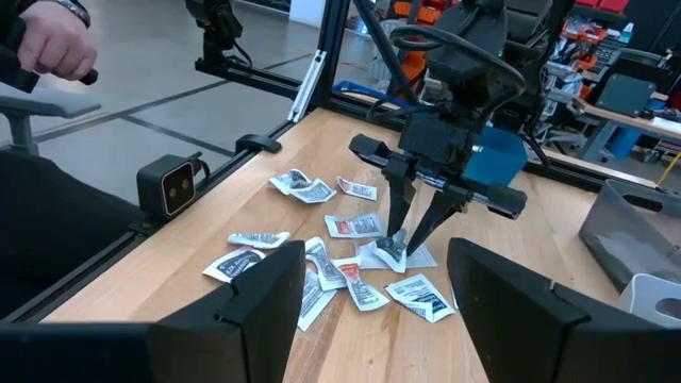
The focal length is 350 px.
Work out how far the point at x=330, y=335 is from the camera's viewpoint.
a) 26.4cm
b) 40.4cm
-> a) 26.4cm
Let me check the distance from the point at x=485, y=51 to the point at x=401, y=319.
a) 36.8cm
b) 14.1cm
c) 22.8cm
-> c) 22.8cm
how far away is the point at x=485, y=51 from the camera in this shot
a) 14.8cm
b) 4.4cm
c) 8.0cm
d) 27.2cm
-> d) 27.2cm
